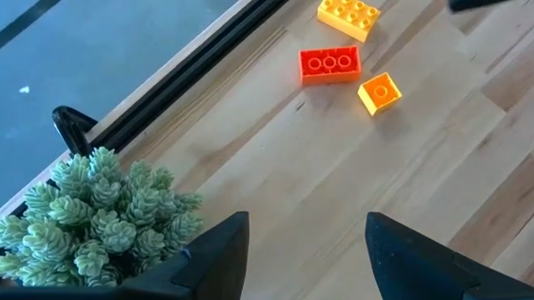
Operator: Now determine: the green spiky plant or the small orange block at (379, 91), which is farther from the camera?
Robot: The small orange block is farther.
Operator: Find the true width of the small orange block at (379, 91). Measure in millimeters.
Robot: Best guess: 38 mm.
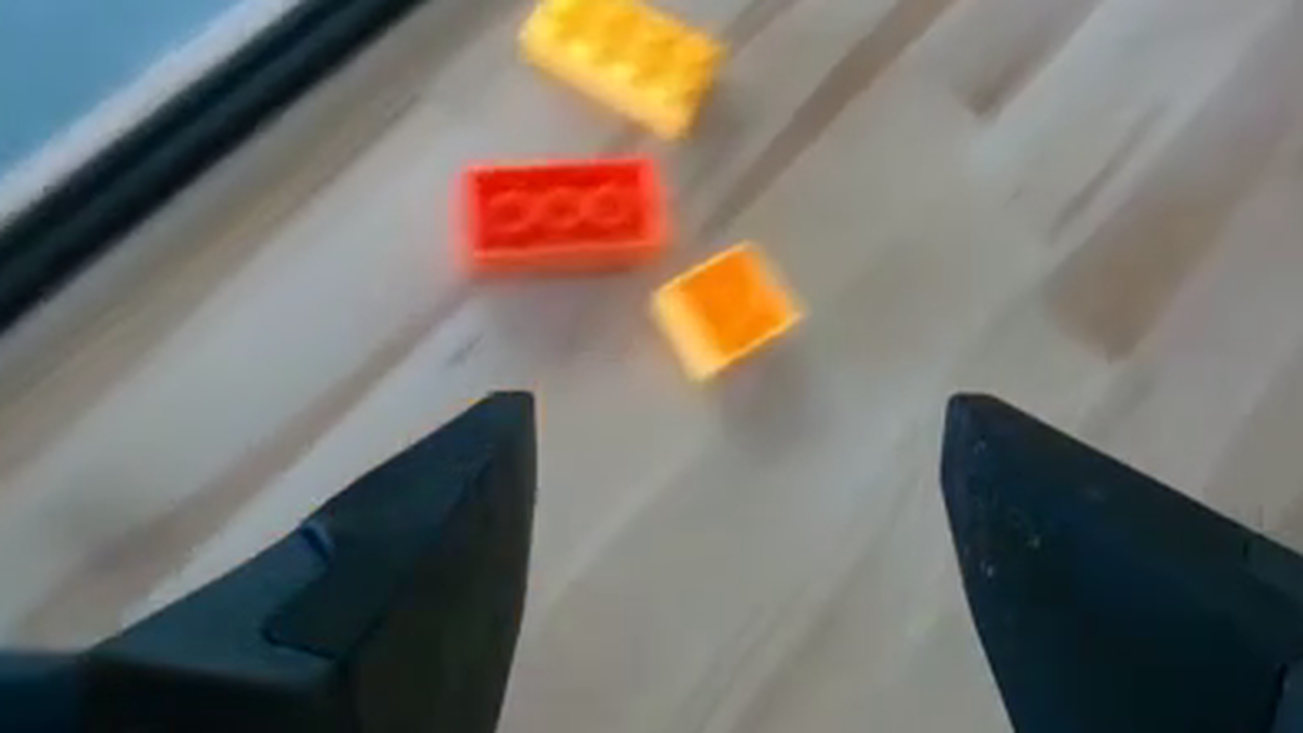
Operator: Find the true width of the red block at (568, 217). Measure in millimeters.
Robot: Best guess: 36 mm.
